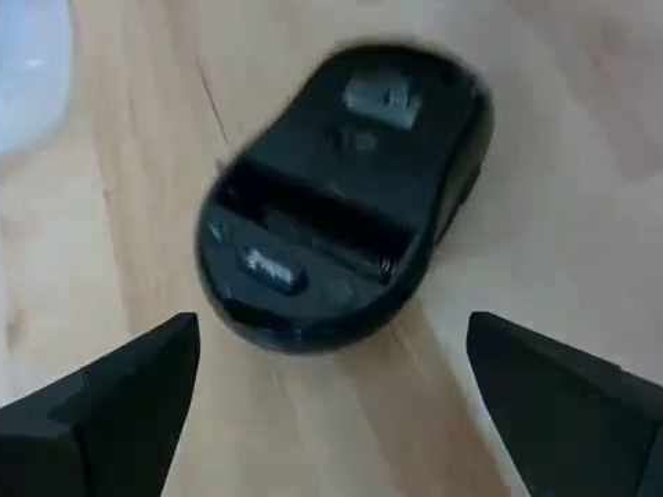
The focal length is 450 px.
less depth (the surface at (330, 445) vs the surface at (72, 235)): The surface at (330, 445)
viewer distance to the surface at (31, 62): 20.0 cm
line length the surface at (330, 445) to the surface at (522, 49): 15.3 cm
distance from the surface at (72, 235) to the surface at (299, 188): 10.0 cm
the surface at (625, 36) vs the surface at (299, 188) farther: The surface at (625, 36)
